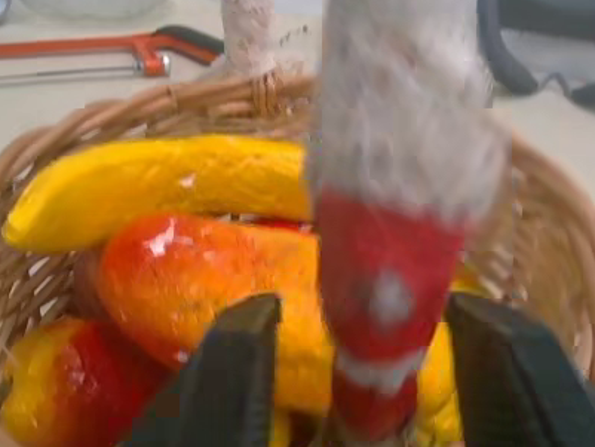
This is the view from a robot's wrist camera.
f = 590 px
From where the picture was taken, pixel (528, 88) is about 53 cm away.
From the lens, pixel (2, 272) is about 18 cm away.
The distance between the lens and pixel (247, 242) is 18 cm.
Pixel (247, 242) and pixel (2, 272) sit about 8 cm from each other.
